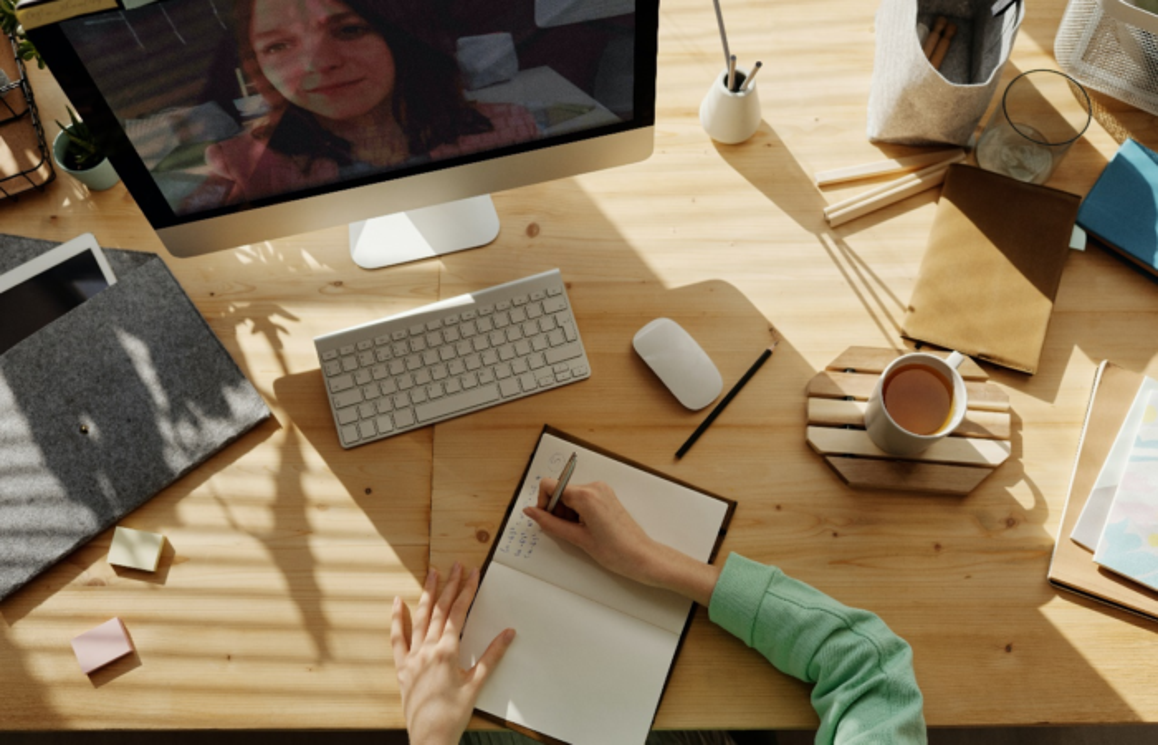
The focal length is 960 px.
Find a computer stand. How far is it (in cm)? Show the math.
Location: (424, 232)
Edge pixels: (349, 249), (497, 217)
Size in pixels = sqrt((497 - 349)**2 + (249 - 217)**2) = 151 px
Real size ~ 17.6 cm
Distance = focal length * real size / size in pixels = 960 * 17.6 / 151 = 111.9 cm
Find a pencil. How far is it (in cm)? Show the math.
Location: (725, 401)
Edge pixels: (675, 457), (776, 341)
Size in pixels = sqrt((776 - 675)**2 + (457 - 341)**2) = 154 px
Real size ~ 16.7 cm
Distance = focal length * real size / size in pixels = 960 * 16.7 / 154 = 104.1 cm
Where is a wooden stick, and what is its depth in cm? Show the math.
Location: (884, 168)
Edge pixels: (816, 181), (960, 151)
Size in pixels = sqrt((960 - 816)**2 + (181 - 151)**2) = 147 px
Real size ~ 17.4 cm
Distance = focal length * real size / size in pixels = 960 * 17.4 / 147 = 113.6 cm
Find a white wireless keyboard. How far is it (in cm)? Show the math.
Location: (450, 360)
Edge pixels: (328, 393), (573, 323)
Size in pixels = sqrt((573 - 328)**2 + (393 - 323)**2) = 255 px
Real size ~ 28.0 cm
Distance = focal length * real size / size in pixels = 960 * 28.0 / 255 = 105.4 cm
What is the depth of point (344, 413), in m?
1.034
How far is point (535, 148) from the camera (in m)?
0.995
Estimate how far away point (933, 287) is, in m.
1.076
